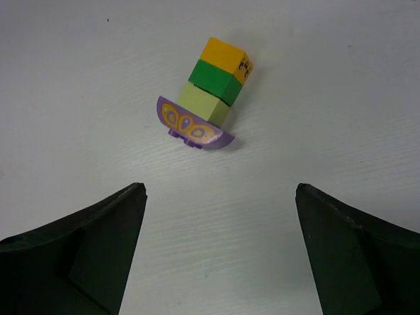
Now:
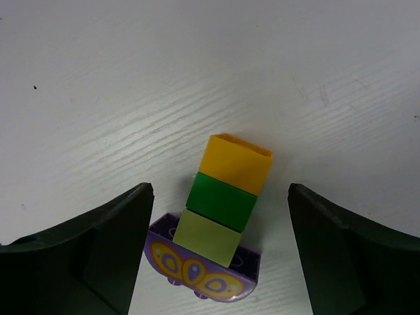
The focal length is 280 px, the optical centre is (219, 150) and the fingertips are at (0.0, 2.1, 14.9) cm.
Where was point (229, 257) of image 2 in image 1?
[209, 113]
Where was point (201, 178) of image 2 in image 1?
[200, 62]
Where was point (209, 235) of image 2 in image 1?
[199, 99]
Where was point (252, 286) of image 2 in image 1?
[220, 133]
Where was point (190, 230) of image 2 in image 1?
[188, 96]
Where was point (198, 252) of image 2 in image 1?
[190, 110]
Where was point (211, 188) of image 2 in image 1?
[205, 69]
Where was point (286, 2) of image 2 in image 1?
out of view
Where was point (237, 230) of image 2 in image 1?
[217, 96]
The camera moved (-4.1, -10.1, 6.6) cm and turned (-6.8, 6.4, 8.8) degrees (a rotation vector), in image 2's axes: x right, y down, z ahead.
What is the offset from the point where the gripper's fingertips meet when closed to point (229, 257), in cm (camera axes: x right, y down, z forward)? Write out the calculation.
Same point in image 1: (209, 113)
Lens distortion: small
Corrected for the turn = (209, 113) rotated by (6.8, -6.4, -8.8) degrees = (169, 82)
Shift in y = 82 - 257 = -175 px
Pixels from centre = 82 - 150 = -68 px
Depth = (focal length * move down - pixels from centre * move ahead) / shift = (280 * (-10.1) - (-68) * 6.6) / (-175) = (-2828 - (-448.8)) / (-175) = -2379.2 / (-175) = 13.6 cm
Right of the camera = (x - centre x) * depth / focal length = (229 - 219) * 13.6 / 280 = 0.5 cm
Down from the camera = (y - centre y) * depth / focal length = (257 - 150) * 13.6 / 280 = 5.2 cm
Offset = (right, down, depth) - fingertips = (0.5, 5.2, 13.6) - (0.0, 2.1, 14.9) = (0.5, 3.1, -1.3) cm
Between the fingers? maybe
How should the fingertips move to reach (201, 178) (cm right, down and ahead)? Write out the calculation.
Same point in image 1: (200, 62)
Lens distortion: small
Corrected for the turn = (200, 62) rotated by (6.8, -6.4, -8.8) degrees = (150, 29)
Shift in y = 29 - 178 = -149 px
Pixels from centre = 29 - 150 = -121 px
Depth = (focal length * move down - pixels from centre * move ahead) / shift = (280 * (-10.1) - (-121) * 6.6) / (-149) = (-2828 - (-798.6)) / (-149) = -2029.4 / (-149) = 13.6 cm
Right of the camera = (x - centre x) * depth / focal length = (201 - 219) * 13.6 / 280 = -0.9 cm
Down from the camera = (y - centre y) * depth / focal length = (178 - 150) * 13.6 / 280 = 1.4 cm
Offset = (right, down, depth) - fingertips = (-0.9, 1.4, 13.6) - (0.0, 2.1, 14.9) = (-0.9, -0.7, -1.3) cm
Between the fingers? maybe
